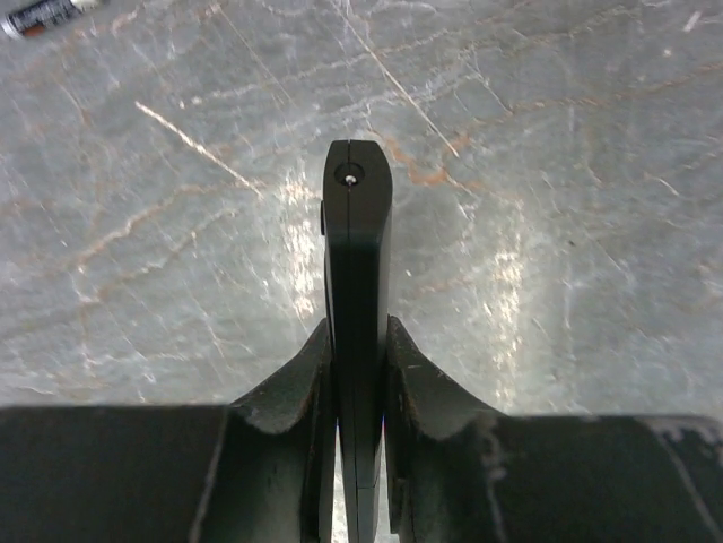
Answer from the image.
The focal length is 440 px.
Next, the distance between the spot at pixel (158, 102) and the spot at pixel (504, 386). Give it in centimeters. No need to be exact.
Roughly 21 cm.
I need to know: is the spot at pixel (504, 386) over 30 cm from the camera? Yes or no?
no
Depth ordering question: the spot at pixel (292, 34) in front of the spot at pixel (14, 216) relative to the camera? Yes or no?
yes
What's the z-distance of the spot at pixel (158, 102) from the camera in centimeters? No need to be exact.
20 cm or so.
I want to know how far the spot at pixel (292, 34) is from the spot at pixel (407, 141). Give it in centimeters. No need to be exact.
Looks like 7 cm.
